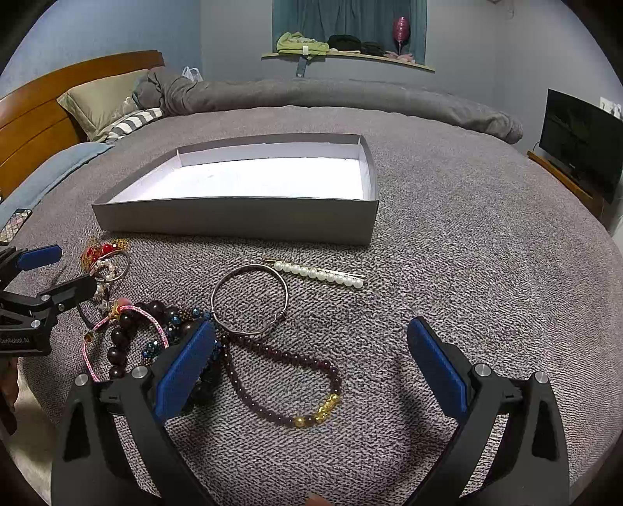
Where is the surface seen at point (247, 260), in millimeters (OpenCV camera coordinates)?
(-41, 3, 159)

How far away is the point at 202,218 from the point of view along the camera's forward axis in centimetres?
16.7

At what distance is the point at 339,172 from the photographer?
26.7cm

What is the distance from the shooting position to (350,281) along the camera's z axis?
14.3 centimetres

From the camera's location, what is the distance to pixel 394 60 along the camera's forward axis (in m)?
1.542

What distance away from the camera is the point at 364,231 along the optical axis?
158 mm

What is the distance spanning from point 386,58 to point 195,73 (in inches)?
68.06

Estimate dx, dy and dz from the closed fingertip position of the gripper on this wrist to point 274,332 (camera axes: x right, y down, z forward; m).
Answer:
(-0.021, 0.007, 0.002)

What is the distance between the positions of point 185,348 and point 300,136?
0.958ft

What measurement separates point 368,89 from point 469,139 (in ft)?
1.295

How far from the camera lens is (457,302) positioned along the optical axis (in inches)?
5.34

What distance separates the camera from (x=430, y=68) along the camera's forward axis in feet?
4.849

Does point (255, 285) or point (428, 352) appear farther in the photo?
point (255, 285)

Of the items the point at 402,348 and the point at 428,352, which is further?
the point at 402,348

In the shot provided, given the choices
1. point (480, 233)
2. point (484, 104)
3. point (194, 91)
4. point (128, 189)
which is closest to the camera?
point (480, 233)

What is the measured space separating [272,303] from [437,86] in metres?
2.487

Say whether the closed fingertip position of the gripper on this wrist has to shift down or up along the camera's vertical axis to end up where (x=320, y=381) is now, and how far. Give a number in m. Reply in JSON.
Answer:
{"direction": "down", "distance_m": 0.031}

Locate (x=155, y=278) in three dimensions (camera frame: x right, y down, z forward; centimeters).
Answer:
(-11.3, 1.7, 15.1)

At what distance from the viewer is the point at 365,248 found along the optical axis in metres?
0.164

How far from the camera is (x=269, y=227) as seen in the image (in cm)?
16.6

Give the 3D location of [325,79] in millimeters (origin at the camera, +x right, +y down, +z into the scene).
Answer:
(64, -661, 722)

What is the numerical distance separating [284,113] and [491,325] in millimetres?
734

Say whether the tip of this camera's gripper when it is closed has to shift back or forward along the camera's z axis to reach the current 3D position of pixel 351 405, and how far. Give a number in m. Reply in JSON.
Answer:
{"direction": "back", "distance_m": 0.023}

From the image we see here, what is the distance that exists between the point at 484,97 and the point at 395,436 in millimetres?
2747

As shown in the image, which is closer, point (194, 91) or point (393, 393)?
point (393, 393)

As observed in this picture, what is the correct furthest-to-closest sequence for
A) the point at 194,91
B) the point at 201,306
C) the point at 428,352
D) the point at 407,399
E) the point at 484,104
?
the point at 484,104 → the point at 194,91 → the point at 201,306 → the point at 407,399 → the point at 428,352

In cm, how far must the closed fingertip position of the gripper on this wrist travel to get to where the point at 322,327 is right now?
0.8
